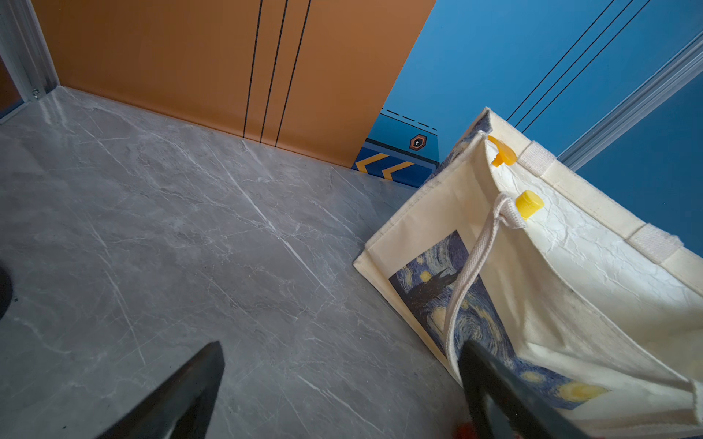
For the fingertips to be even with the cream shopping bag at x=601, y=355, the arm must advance two inches.
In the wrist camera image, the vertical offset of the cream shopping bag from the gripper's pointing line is three inches down.
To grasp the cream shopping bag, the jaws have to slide right.
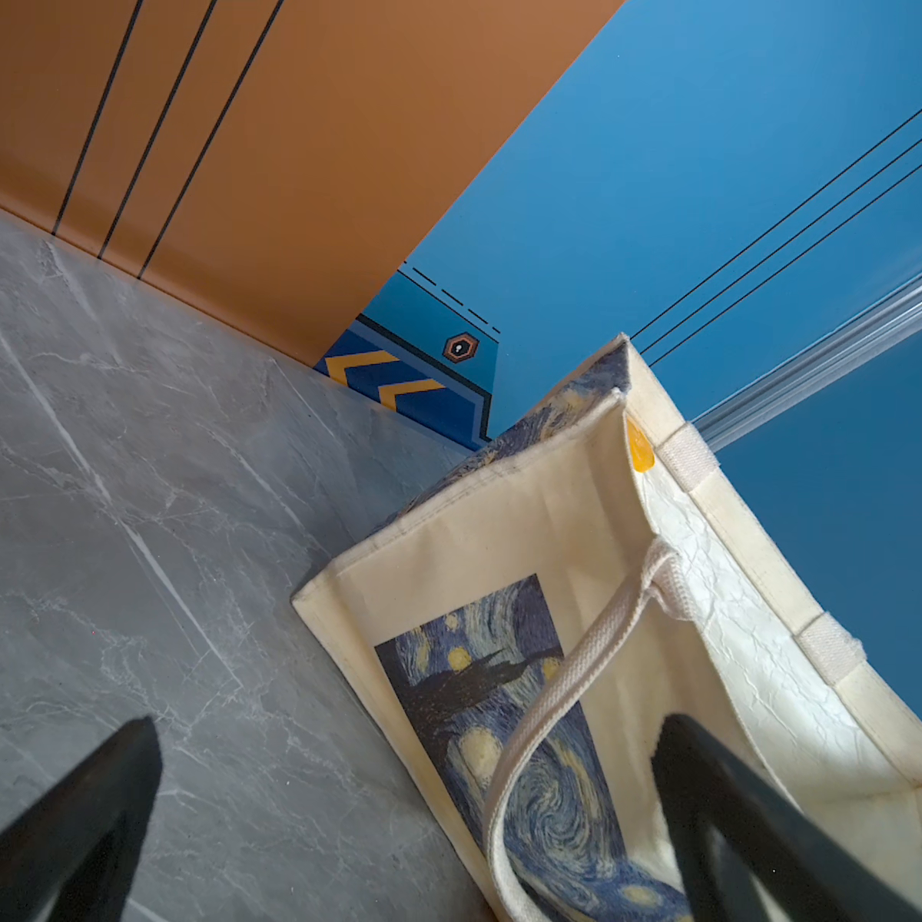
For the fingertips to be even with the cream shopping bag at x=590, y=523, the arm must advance six inches.
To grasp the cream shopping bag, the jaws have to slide right.
